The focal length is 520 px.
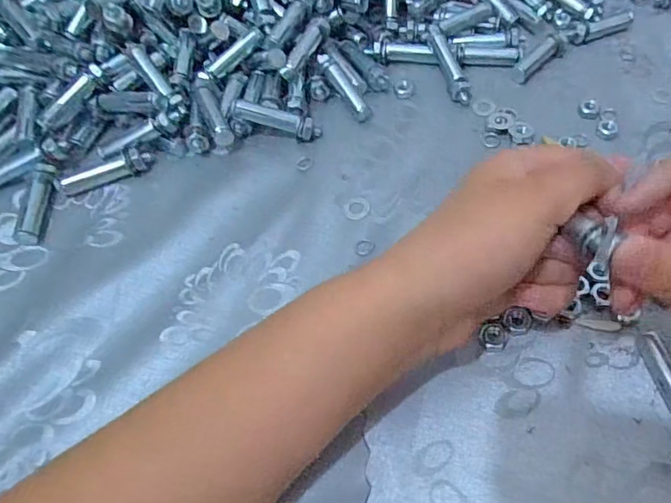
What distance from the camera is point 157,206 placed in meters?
0.332

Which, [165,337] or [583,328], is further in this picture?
[165,337]

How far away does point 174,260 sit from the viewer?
307 millimetres

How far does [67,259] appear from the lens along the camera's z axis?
31.6 centimetres

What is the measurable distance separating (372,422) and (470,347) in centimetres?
6.1

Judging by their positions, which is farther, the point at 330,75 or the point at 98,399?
the point at 330,75

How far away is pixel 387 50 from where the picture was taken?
1.220 ft

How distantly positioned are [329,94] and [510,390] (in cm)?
22.8

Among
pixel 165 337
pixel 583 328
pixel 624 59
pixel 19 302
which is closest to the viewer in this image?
pixel 583 328

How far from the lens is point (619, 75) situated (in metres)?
0.346

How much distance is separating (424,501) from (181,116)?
0.886 feet

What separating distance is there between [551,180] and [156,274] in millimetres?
215

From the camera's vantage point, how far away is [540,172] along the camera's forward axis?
0.193 m

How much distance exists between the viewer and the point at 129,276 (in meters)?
0.302

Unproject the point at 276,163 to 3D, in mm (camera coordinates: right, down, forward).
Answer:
(-35, -55, 340)

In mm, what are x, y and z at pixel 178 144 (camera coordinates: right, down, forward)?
(-96, -66, 349)

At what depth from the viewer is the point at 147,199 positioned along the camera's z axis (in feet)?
1.110

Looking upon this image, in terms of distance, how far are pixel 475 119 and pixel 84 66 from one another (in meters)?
0.250

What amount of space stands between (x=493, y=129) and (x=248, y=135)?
15.9cm

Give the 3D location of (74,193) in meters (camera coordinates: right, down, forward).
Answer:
(-0.157, -0.035, 0.349)

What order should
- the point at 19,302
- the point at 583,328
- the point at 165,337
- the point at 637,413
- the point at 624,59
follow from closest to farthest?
the point at 637,413, the point at 583,328, the point at 165,337, the point at 19,302, the point at 624,59

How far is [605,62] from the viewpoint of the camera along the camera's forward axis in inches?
13.95

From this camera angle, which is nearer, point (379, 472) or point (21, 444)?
point (379, 472)
